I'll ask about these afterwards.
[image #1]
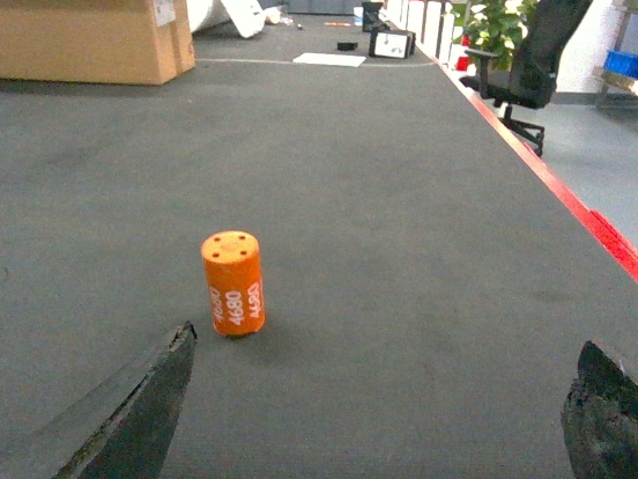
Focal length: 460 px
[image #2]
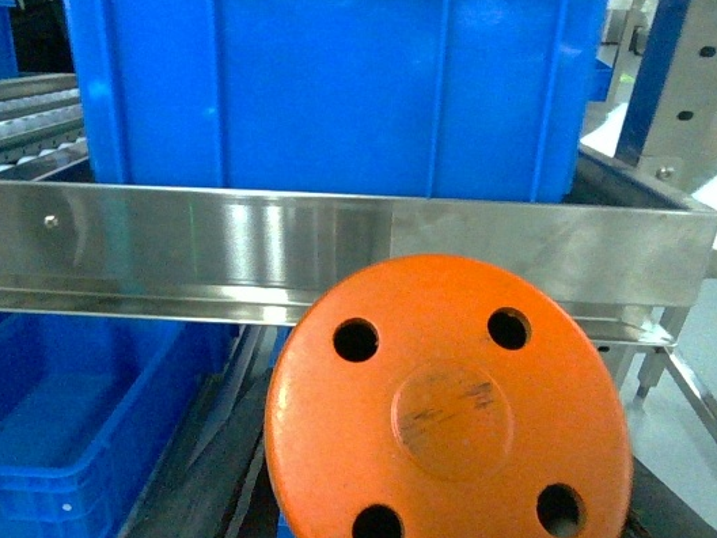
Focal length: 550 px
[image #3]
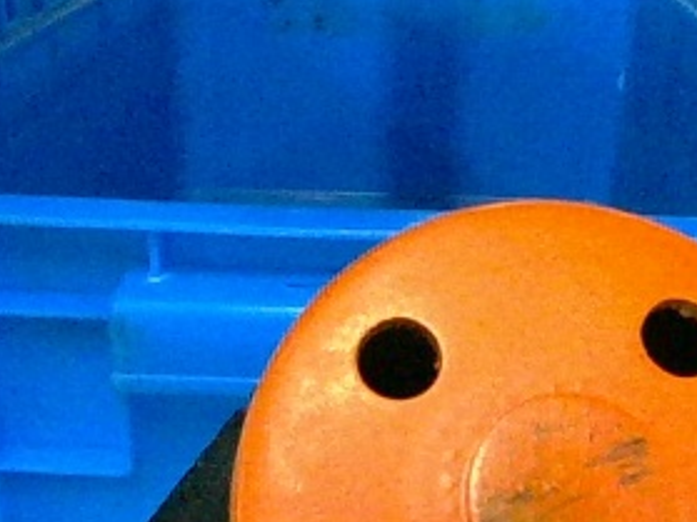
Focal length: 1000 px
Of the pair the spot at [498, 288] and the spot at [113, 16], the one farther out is the spot at [113, 16].
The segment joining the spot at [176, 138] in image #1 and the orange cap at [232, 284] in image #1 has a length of 56 centimetres.
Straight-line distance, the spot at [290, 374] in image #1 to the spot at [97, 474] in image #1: 31 centimetres.
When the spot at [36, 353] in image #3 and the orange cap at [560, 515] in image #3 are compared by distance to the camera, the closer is the orange cap at [560, 515] in image #3.
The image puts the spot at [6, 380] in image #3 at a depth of 27 centimetres.
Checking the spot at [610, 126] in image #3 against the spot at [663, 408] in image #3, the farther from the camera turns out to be the spot at [610, 126] in image #3.
